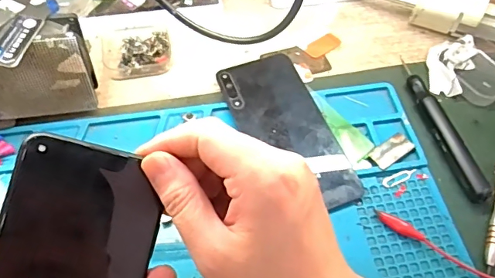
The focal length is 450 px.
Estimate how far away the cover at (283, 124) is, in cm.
37.7
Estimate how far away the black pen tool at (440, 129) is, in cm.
38.4
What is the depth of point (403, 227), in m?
0.332
